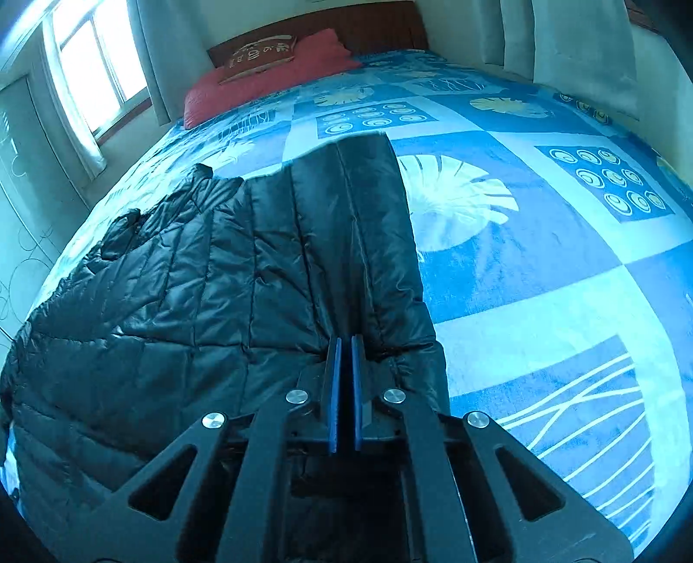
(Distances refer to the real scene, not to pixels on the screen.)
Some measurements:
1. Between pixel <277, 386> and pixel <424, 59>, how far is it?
Around 1276 mm.
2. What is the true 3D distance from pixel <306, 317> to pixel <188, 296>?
Looks like 79 mm.
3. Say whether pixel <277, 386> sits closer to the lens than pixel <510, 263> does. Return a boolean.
True
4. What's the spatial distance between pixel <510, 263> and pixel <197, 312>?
Around 182 mm.
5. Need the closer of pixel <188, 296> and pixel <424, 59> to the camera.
That's pixel <188, 296>.
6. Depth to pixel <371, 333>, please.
118 mm or so.
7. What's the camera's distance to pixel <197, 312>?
Estimated at 136 mm.
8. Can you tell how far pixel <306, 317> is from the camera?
About 132 mm from the camera.
